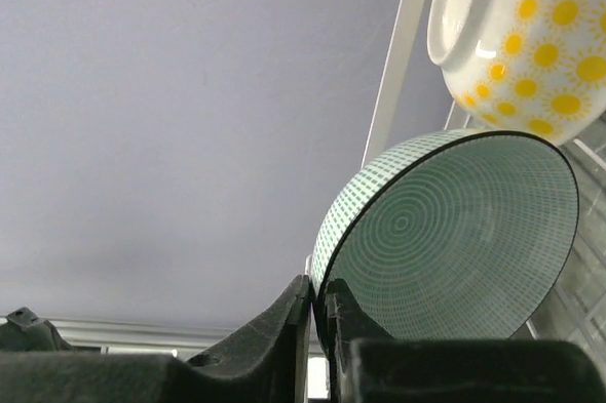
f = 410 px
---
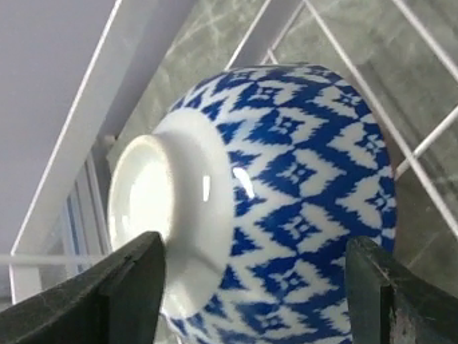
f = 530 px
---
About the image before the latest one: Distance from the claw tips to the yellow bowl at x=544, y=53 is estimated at 0.116 m.
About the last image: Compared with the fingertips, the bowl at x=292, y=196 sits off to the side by 0.008 m right.
